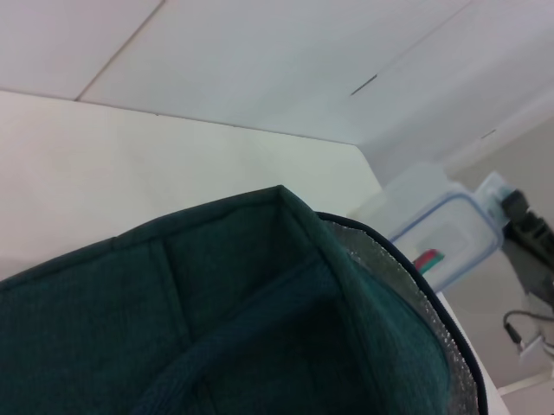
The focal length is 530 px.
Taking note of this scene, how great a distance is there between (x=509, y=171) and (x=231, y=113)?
1.168 meters

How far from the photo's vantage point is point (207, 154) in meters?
0.598

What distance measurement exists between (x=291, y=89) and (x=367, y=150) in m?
0.414

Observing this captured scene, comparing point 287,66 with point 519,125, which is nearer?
point 287,66

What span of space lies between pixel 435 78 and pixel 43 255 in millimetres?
638

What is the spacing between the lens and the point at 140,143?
1.708 feet

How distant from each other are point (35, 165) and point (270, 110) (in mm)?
327

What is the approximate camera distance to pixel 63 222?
407mm

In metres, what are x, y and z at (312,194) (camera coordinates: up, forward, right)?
(0.021, 0.743, 0.058)

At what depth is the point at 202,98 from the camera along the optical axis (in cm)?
57.4

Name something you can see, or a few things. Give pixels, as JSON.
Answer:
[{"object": "bag", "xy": [217, 303]}, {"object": "lunch box", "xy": [441, 251]}]

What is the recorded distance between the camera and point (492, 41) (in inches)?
30.12

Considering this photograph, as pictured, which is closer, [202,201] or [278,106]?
[202,201]

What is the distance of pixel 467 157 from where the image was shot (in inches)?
57.50

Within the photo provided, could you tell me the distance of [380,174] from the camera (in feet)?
4.021

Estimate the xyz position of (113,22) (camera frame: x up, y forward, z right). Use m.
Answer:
(0.145, 0.410, -0.122)

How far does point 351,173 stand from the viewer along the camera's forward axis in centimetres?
87.9

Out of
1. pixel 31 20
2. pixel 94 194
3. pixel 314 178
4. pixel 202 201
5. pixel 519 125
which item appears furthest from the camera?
pixel 519 125
